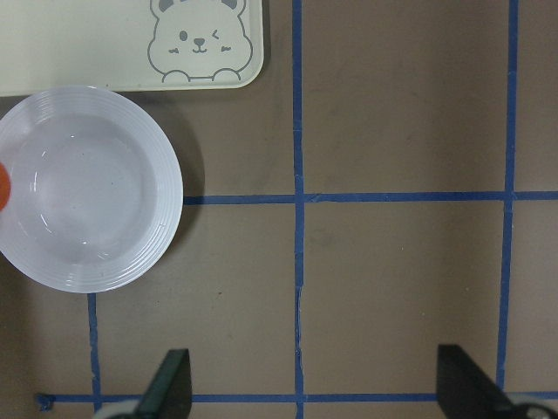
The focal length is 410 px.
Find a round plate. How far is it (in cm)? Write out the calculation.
Position in the image: (90, 216)
Edge pixels: (91, 87), (91, 291)
Apparent size = 291 - 87 = 204 px
Real size ≈ 22.0 cm
Depth = focal length × real size / apparent size = 410 × 22.0 / 204 = 44.2 cm
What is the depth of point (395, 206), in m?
0.465
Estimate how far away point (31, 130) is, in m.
0.436
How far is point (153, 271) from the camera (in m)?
0.477
